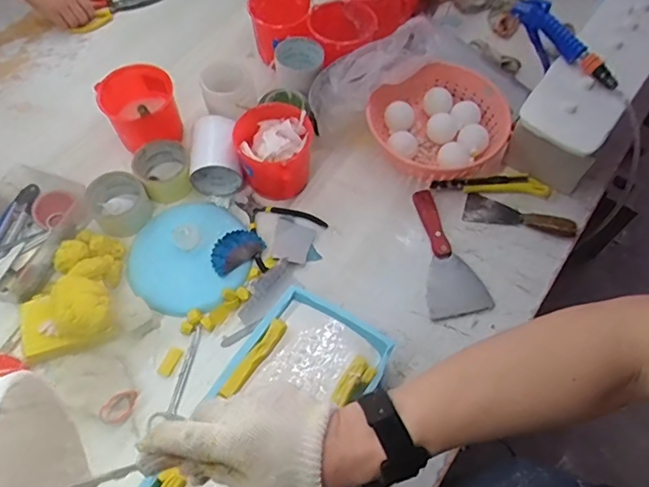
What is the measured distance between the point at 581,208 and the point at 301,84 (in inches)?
19.80

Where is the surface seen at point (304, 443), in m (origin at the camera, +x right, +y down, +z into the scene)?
(-0.014, 0.140, 0.369)

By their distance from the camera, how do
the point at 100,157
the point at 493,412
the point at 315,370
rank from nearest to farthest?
1. the point at 493,412
2. the point at 315,370
3. the point at 100,157

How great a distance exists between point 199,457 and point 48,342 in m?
0.443

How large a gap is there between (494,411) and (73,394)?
557 mm

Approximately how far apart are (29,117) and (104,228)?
12.39 inches

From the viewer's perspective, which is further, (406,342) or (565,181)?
(565,181)

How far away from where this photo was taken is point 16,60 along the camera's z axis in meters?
1.019

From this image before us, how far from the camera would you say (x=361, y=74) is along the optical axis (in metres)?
0.831

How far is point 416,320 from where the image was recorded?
76.4 centimetres

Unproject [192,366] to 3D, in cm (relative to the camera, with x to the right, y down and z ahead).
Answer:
(-18.3, 17.1, 73.5)

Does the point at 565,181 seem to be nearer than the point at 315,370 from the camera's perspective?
No

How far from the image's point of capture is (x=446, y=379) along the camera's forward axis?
374 millimetres

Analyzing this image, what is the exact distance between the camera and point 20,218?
834 millimetres

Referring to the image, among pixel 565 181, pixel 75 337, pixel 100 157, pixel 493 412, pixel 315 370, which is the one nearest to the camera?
pixel 493 412

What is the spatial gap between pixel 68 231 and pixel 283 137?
1.209ft

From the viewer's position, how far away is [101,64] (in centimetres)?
102.8

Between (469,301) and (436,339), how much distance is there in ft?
0.270

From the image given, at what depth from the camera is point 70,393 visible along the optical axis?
27.26 inches

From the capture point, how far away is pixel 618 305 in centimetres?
39.3

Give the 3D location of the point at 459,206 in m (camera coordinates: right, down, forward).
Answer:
(0.220, -0.059, 0.848)

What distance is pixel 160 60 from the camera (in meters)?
0.982

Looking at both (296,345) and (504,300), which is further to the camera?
(504,300)
